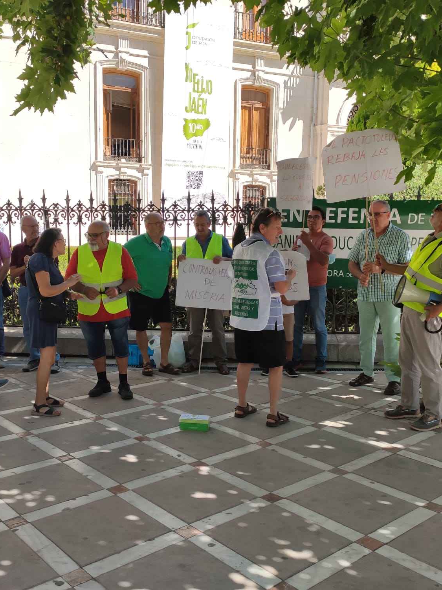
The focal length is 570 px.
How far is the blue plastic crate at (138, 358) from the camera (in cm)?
771.5
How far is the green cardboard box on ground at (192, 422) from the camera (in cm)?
515.6
